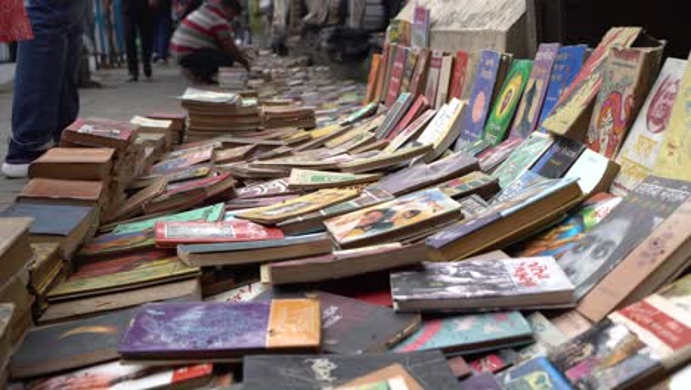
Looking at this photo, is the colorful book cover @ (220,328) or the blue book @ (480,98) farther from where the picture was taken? the blue book
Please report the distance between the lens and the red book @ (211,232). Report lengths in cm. 151 centimeters
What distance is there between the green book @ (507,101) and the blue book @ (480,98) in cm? 9 centimeters
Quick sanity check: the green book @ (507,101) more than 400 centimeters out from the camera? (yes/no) no
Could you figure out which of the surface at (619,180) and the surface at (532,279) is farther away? the surface at (619,180)
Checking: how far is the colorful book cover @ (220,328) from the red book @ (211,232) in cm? 29 centimeters
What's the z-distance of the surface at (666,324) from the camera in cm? 117 centimeters
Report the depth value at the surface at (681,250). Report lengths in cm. 125 centimeters
